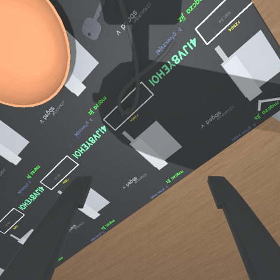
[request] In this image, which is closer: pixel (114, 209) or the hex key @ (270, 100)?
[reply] The hex key @ (270, 100).
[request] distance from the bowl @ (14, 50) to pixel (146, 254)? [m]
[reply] 1.60m.
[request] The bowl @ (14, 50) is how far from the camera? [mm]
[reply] 288mm.
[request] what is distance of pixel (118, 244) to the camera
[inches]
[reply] 59in.
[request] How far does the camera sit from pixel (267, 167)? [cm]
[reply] 113cm.
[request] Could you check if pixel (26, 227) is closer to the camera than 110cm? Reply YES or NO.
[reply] YES.
